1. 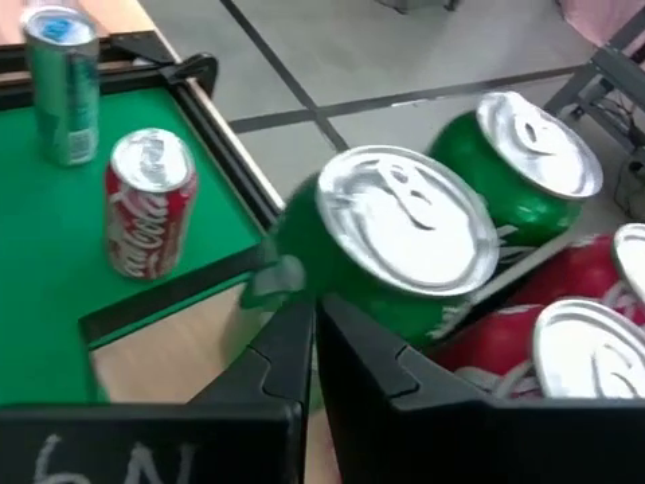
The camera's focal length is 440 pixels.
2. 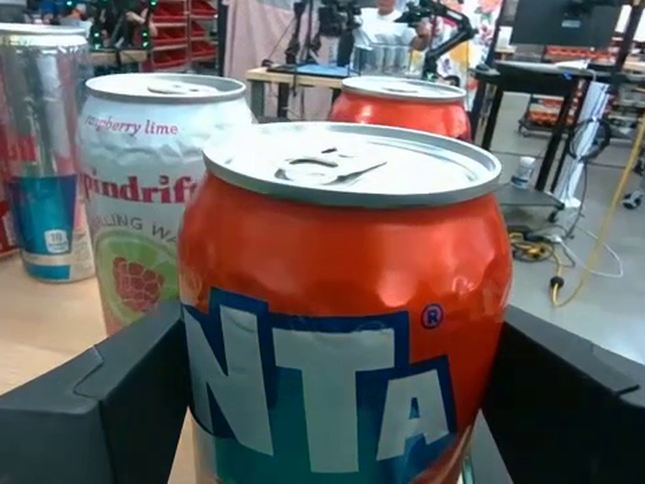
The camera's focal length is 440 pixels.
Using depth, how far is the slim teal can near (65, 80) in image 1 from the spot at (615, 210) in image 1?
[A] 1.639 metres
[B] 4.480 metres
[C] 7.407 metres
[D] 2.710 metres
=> [D]
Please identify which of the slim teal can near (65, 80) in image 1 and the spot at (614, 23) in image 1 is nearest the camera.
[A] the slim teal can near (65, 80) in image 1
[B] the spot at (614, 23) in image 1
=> [A]
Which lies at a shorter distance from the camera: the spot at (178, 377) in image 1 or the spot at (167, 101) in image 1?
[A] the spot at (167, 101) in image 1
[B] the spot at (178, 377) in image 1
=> [B]
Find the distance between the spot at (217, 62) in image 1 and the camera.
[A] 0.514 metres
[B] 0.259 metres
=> [A]
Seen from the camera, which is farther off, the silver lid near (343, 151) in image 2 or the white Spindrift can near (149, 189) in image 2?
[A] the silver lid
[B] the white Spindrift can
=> [B]
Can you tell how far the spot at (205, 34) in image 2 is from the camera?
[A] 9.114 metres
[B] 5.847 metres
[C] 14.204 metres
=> [B]
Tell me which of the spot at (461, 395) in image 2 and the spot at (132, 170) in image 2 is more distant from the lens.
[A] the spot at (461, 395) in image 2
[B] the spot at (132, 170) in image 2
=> [B]
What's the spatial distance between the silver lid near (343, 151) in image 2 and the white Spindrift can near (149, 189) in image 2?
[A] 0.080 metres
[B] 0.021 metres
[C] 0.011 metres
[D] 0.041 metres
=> [A]
